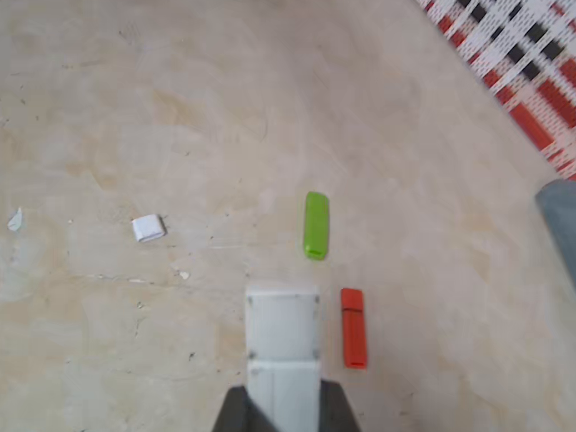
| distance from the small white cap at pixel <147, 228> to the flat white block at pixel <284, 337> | 8.3 in. |
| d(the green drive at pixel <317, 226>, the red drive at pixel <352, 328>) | 3.3 in. |
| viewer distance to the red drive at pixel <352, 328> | 11.5 in. |
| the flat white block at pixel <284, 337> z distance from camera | 3.6 in. |
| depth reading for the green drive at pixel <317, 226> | 12.6 in. |
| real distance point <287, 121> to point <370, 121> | 3.9 in. |
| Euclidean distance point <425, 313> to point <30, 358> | 11.5 in. |
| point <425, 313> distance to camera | 12.9 in. |
